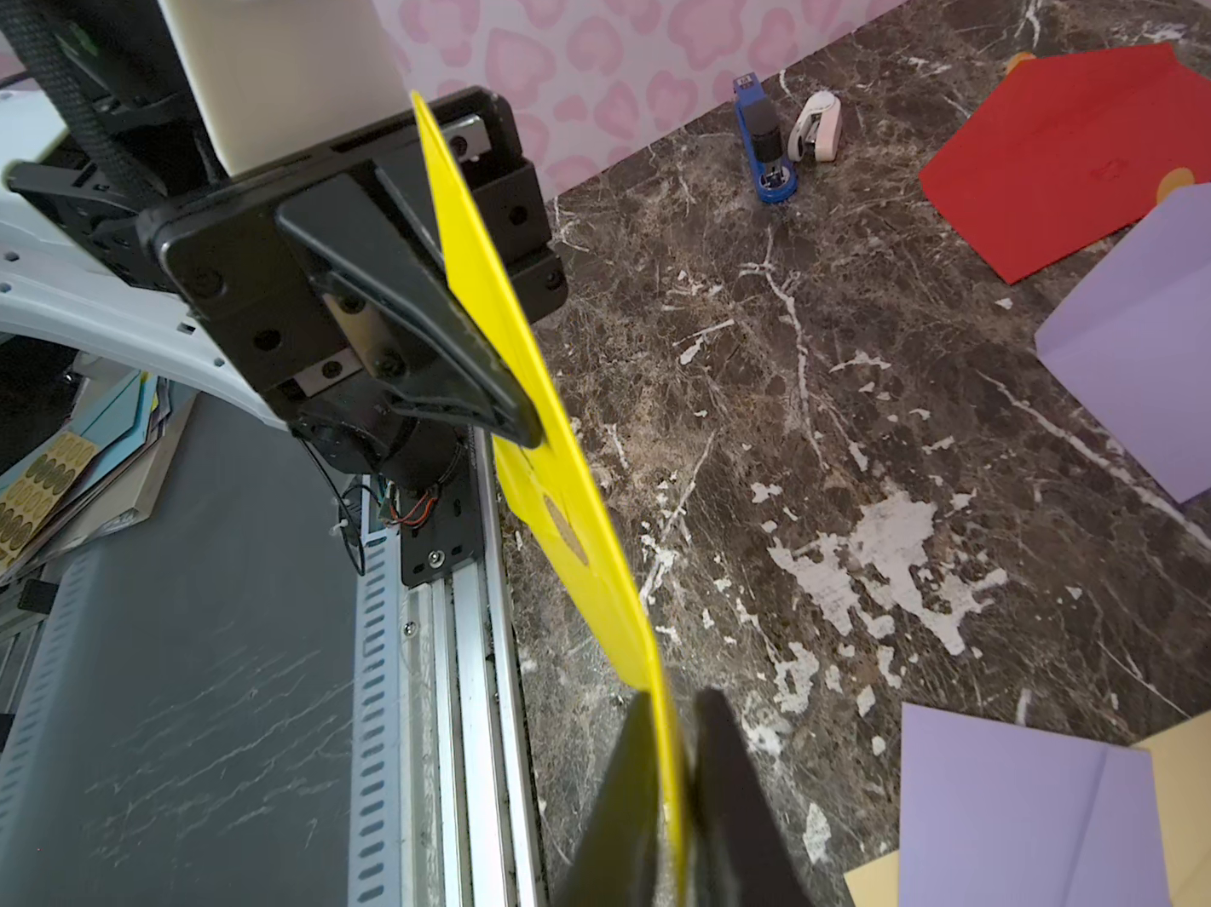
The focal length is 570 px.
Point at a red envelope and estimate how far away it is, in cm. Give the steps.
Position in the image: (1049, 170)
Edges: (942, 213), (1201, 77)
Span in pixels = √((1201 - 942)² + (213 - 77)²) = 293 px
Real span ≈ 21.9 cm
Depth = focal length × real span / span in pixels = 570 × 21.9 / 293 = 42.6 cm
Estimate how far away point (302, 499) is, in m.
0.54
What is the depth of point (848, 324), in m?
0.45
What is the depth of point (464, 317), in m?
0.13
